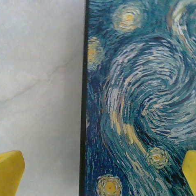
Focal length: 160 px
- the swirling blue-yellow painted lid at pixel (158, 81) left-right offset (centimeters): right: 3.5
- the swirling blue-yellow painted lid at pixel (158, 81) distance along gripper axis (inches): 1.1
